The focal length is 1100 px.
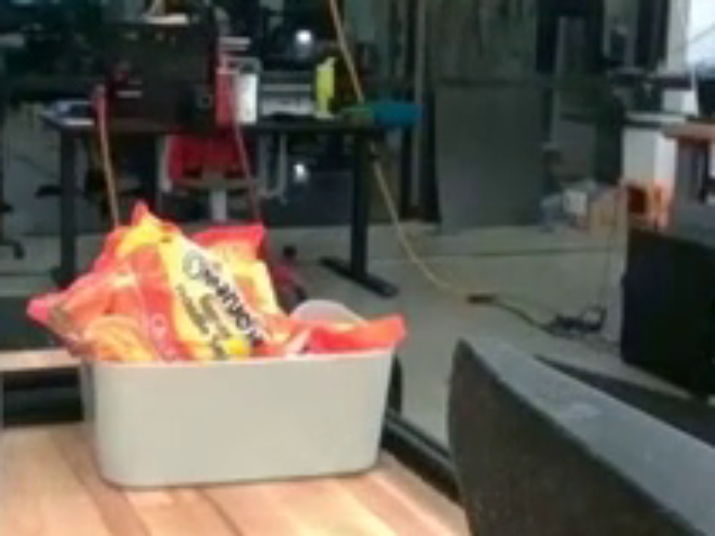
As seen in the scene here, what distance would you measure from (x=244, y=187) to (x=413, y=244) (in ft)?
3.578

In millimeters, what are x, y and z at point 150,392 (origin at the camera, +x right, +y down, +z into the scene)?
(-122, 73, 638)

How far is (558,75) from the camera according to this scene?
5.668 meters

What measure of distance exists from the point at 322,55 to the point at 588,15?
1.458m

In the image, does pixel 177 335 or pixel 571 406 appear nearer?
pixel 571 406

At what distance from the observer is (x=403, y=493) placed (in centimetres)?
68.2

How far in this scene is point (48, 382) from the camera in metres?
0.794

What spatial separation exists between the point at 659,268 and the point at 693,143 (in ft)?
1.757

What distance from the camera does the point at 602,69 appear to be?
5754 millimetres

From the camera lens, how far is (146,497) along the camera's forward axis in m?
0.645

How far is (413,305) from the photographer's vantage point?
443.9 centimetres

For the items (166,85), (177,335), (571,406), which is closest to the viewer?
(571,406)

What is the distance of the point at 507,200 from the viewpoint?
5746 mm

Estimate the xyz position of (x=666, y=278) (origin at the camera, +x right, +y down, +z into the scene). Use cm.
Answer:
(95.1, 2.6, 374.0)

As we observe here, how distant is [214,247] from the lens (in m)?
0.711

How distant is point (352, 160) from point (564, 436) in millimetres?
4849

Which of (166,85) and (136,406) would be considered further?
(166,85)

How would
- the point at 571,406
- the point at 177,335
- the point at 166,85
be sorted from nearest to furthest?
the point at 571,406 < the point at 177,335 < the point at 166,85

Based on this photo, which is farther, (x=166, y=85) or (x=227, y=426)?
(x=166, y=85)

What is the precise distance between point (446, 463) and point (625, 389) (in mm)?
3008

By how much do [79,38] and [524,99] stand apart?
2.297m

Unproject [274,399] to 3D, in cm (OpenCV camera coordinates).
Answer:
(-5.2, 7.9, 66.8)

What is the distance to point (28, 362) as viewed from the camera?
851 mm
